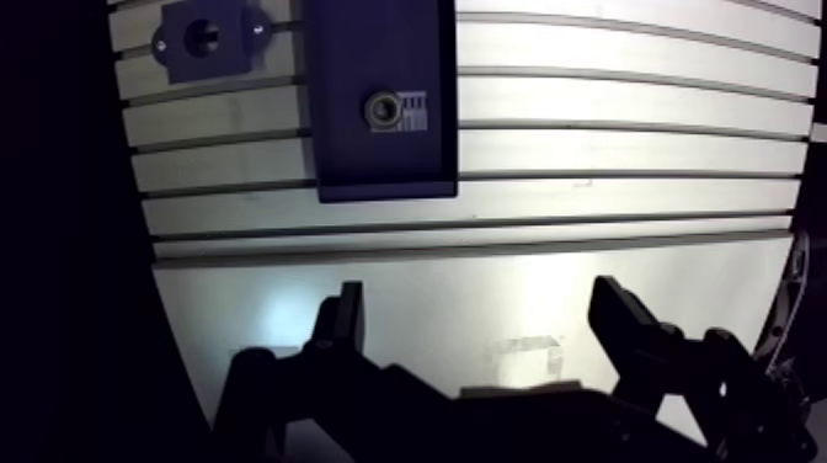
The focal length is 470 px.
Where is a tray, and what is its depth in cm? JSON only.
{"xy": [369, 51], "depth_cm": 38.7}
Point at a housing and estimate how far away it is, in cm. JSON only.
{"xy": [202, 38], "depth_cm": 37.6}
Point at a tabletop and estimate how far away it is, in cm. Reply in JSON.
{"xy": [640, 148], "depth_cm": 43.0}
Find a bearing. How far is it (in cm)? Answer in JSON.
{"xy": [382, 110], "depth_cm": 40.8}
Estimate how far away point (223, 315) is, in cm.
49.8
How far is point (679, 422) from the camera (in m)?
0.60
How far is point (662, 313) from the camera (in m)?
0.51
